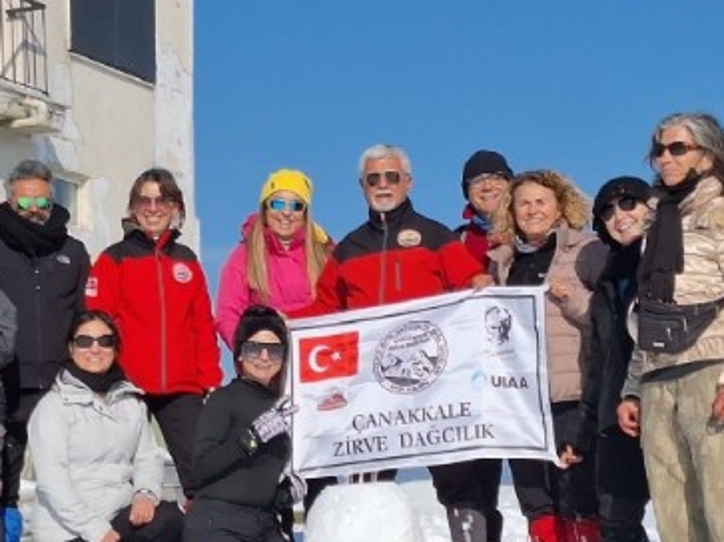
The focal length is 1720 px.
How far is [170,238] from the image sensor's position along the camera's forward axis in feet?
26.6

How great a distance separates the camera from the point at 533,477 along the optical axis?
7.65m

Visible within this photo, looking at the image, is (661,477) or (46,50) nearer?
(661,477)

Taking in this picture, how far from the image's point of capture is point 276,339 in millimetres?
7598

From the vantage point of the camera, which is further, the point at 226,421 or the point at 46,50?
the point at 46,50

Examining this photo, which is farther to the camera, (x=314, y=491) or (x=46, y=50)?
(x=46, y=50)

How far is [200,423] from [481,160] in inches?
84.9

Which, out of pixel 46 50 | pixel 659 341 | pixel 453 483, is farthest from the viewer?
pixel 46 50

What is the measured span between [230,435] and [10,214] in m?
1.52

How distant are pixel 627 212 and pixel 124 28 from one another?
1407 centimetres

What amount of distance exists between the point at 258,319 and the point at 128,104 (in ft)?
42.6

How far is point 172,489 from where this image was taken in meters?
9.37

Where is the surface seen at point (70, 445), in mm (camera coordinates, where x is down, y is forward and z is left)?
(765, 7428, 1272)

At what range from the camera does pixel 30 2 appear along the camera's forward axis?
58.6 ft

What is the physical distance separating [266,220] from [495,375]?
4.36 feet

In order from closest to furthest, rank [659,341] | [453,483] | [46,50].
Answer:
[659,341] < [453,483] < [46,50]

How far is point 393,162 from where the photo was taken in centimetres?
795

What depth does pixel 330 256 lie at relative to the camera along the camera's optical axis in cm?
834

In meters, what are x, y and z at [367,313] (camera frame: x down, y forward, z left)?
(0.20, 8.01, -0.03)

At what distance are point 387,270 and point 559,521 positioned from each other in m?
1.43

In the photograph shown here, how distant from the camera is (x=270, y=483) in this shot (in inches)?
298

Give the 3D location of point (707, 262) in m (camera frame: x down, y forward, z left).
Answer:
(-0.03, 6.50, -1.26)

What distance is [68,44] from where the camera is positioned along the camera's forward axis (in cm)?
1885
